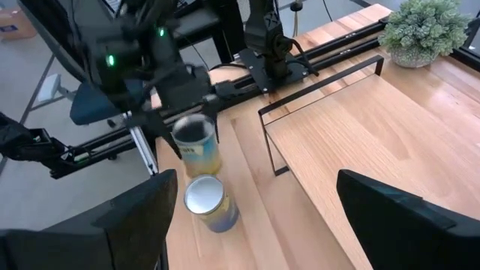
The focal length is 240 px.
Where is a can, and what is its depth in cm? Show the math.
Location: (208, 202)
Edges: (199, 217), (224, 190)
Size in the image = √((224 - 199)² + (217 - 190)²) = 37 px
Physical size ≈ 5.7 cm
Depth = focal length · physical size / size in the image = 240 · 5.7 / 37 = 37.0 cm
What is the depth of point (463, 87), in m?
0.496
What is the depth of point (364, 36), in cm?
66.3
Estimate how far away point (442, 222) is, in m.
0.061
